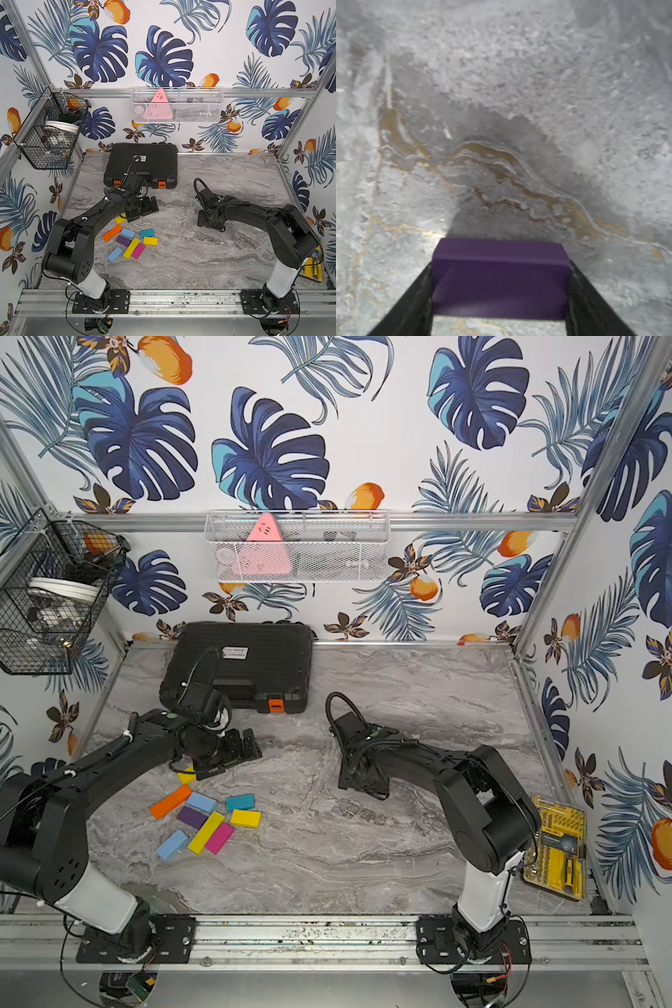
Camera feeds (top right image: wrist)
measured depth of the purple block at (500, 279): 8.2 centimeters.
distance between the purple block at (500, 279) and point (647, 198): 8.2 centimeters.
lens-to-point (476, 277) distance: 8.2 centimeters.
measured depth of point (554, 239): 10.3 centimeters.
